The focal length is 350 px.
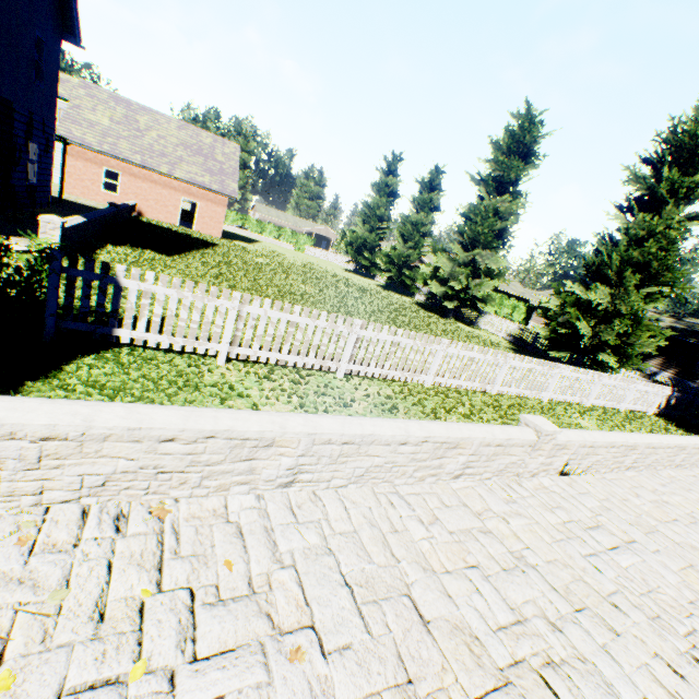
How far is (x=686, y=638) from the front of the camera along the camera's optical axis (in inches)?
139

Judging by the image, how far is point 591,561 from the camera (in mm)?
4195

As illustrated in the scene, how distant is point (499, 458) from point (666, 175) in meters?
16.9

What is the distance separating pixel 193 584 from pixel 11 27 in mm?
16395

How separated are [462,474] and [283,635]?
3.24 metres

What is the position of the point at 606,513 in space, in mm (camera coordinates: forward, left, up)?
(5418, -3987, -2548)

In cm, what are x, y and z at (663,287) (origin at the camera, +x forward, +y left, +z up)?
(1458, -1310, 257)

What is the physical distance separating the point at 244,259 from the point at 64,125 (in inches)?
621

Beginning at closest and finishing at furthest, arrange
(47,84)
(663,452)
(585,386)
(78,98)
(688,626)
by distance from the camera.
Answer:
1. (688,626)
2. (663,452)
3. (585,386)
4. (47,84)
5. (78,98)

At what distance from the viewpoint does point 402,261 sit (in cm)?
3005

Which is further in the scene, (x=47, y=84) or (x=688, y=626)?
(x=47, y=84)

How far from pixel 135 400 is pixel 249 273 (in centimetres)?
1246

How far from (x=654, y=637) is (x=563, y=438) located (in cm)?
269

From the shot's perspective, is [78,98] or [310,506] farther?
[78,98]

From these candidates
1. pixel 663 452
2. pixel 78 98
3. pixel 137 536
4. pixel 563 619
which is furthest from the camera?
pixel 78 98

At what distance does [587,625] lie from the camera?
130 inches

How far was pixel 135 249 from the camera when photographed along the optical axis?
12984 mm

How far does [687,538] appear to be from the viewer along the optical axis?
547 centimetres

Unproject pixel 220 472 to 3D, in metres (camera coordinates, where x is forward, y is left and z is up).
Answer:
(3.27, 1.21, -1.15)

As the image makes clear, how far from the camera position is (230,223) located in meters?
67.4

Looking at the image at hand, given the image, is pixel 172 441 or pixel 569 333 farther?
pixel 569 333

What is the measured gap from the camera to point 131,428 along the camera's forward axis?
2.75 metres

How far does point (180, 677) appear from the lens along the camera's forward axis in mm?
2025
